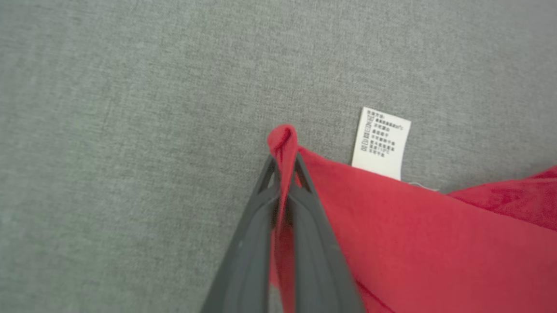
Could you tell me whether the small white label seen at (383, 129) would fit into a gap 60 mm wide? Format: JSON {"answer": true}
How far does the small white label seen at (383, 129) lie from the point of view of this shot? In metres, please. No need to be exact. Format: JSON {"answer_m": 0.11}
